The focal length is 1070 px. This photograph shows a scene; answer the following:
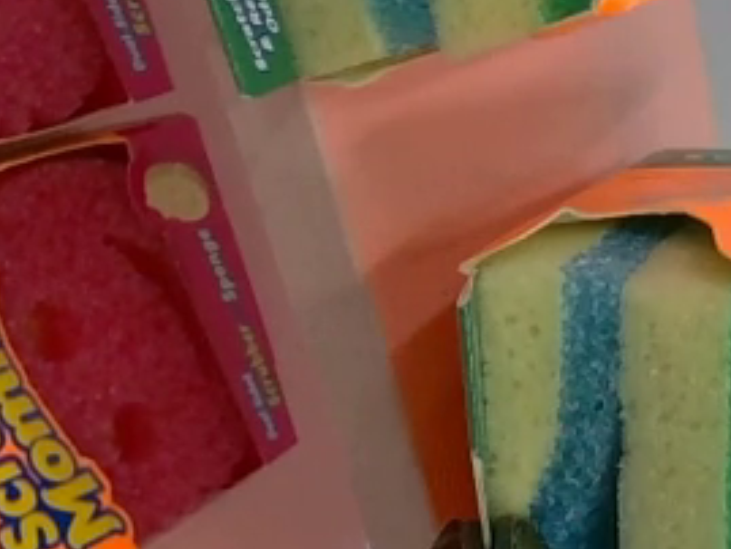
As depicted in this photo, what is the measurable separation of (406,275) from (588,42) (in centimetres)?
9.1

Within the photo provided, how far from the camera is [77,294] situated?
276mm

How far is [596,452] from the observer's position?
0.139m

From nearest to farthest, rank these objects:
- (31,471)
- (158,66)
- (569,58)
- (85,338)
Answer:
(569,58) < (31,471) < (85,338) < (158,66)

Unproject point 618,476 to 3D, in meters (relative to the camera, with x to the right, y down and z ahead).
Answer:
(0.034, 0.028, 0.141)

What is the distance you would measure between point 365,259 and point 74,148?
5.51 inches

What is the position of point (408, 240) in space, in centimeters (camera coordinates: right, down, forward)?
(0.7, -0.5, 16.9)

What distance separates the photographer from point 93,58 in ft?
0.944

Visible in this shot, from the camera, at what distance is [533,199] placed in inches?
8.00

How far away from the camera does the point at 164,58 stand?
0.307m

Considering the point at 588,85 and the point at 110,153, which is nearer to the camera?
the point at 588,85

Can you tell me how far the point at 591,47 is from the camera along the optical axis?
0.231 m

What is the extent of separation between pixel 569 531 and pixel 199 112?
20.4cm

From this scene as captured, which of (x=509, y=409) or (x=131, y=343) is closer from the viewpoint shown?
(x=509, y=409)

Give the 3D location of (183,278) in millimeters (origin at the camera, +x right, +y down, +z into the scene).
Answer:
(-49, 2, 304)

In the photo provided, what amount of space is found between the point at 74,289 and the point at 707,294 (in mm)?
185

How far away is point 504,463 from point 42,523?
5.91 inches

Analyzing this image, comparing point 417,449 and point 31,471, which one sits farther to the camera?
point 31,471

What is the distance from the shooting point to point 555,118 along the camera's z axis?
0.215 metres

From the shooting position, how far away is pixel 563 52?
22.0cm

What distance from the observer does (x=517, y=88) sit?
202mm

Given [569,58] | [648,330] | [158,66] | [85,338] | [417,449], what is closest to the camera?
[648,330]

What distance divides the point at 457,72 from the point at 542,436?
72 mm
